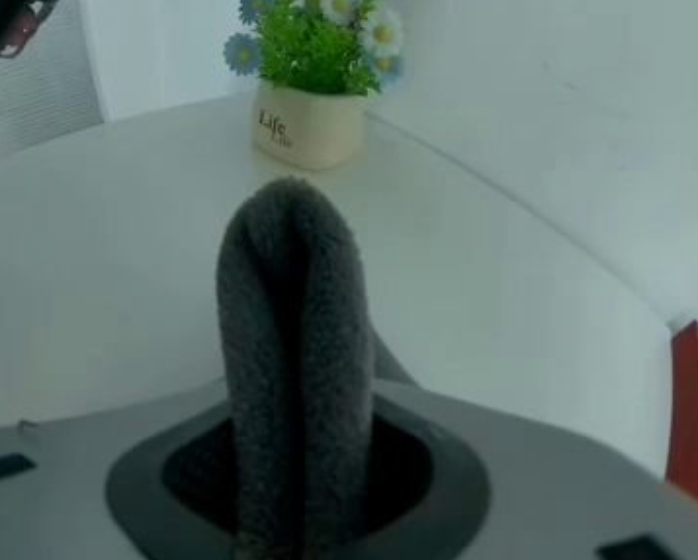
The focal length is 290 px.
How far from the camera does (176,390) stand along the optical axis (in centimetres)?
13.8

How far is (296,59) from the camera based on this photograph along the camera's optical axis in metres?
0.219

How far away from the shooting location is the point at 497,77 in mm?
273

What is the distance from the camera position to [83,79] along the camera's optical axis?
0.785 meters

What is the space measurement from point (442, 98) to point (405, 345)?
1.031 feet

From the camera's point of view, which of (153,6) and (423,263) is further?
(153,6)

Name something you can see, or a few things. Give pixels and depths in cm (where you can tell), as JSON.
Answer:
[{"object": "grey cloth", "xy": [296, 359]}, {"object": "small potted plant", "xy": [317, 73], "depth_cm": 23.0}]

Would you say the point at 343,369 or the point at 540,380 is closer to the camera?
the point at 343,369

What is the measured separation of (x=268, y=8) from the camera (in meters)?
0.153

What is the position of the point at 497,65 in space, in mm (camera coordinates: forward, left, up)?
(266, -176, 230)

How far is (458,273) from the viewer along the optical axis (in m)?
0.235

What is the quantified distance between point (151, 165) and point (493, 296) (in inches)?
13.36

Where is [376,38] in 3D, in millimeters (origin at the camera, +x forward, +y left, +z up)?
(171, -25, 172)

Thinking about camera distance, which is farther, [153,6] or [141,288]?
[153,6]

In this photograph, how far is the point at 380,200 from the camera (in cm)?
27.5

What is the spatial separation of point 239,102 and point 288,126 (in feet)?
0.634

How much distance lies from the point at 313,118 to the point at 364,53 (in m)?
0.080

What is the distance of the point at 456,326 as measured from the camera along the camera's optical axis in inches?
8.01
